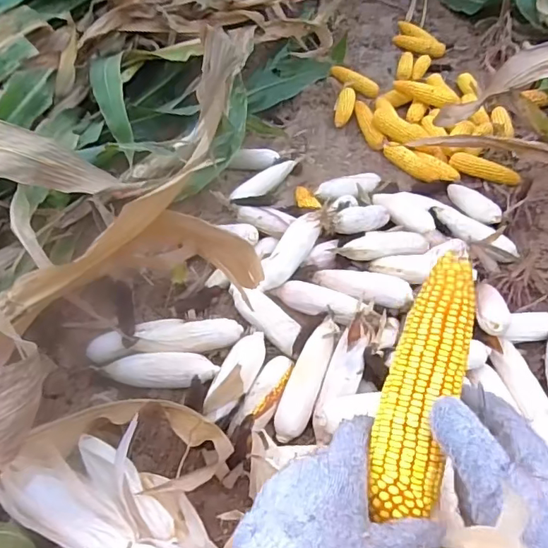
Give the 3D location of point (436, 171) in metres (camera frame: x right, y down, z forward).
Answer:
(0.443, -0.279, 1.371)

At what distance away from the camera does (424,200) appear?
3.980 feet

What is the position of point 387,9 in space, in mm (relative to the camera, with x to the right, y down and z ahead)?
(476, -1112, 2108)

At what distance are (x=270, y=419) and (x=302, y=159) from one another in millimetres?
779

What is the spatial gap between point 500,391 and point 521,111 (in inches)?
27.84

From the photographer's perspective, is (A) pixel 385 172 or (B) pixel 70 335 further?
(A) pixel 385 172

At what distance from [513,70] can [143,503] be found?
1.16 meters

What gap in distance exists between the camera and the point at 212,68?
0.62 metres

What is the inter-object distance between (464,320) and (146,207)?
1.447 ft

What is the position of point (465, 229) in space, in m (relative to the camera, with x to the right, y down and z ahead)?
(0.437, -0.101, 1.143)

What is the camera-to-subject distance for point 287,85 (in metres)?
1.58

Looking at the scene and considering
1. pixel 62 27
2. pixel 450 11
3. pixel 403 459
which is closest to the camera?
pixel 403 459

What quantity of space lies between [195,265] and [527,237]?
0.79 metres

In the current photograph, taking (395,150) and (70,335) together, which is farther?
(395,150)

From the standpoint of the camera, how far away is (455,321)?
1.130 feet

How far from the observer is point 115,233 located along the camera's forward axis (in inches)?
25.38

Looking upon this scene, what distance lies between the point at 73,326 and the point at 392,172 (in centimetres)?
92.4

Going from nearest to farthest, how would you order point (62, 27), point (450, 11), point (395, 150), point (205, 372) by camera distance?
1. point (205, 372)
2. point (62, 27)
3. point (395, 150)
4. point (450, 11)

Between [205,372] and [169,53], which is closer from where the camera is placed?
[205,372]

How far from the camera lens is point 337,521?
0.29m

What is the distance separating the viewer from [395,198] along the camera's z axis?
122.5 centimetres

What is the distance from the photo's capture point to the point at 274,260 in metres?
1.03

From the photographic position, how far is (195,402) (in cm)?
75.9
